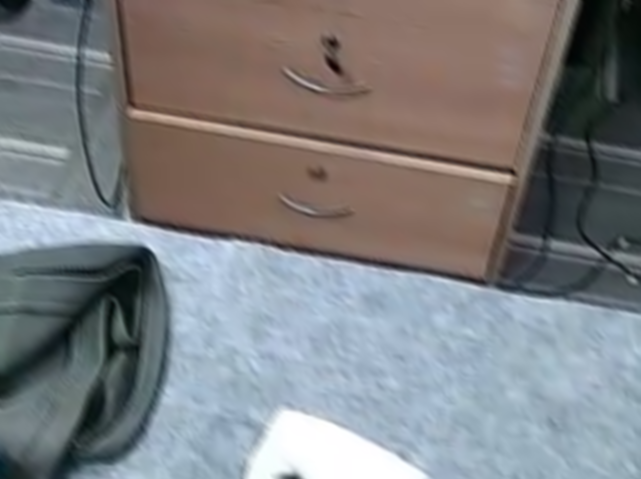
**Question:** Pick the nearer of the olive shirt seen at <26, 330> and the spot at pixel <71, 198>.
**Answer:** the olive shirt seen at <26, 330>

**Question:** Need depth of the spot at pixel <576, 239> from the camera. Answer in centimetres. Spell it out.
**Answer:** one hundred forty-eight centimetres

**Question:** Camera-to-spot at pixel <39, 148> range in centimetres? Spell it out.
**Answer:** one hundred fifty-one centimetres

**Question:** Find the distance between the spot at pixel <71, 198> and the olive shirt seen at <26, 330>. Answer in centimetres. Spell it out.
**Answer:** one hundred four centimetres

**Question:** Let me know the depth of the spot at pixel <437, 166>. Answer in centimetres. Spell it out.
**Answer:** one hundred twenty-six centimetres

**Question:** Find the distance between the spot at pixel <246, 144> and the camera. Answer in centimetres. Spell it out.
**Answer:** one hundred twenty-eight centimetres

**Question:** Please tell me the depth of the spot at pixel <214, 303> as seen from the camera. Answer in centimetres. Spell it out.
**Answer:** forty-nine centimetres

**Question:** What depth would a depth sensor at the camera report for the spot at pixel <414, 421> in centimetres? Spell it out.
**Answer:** forty-five centimetres

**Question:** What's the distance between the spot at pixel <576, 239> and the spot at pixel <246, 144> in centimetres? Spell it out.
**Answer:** fifty-two centimetres

